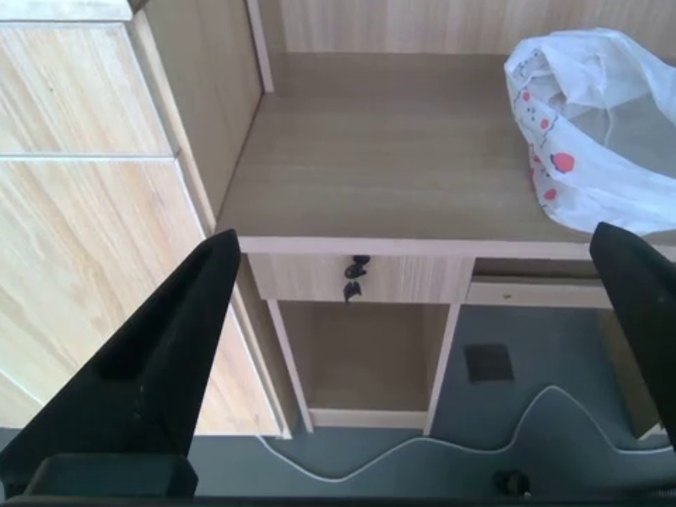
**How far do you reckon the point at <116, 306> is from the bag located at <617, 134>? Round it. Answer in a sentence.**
It comes to 0.75 m.

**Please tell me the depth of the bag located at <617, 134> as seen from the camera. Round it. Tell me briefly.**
0.65 m or so.

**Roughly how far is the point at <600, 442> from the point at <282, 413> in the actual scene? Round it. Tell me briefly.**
About 0.72 m apart.

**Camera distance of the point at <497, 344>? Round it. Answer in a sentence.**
The depth is 1.16 m.

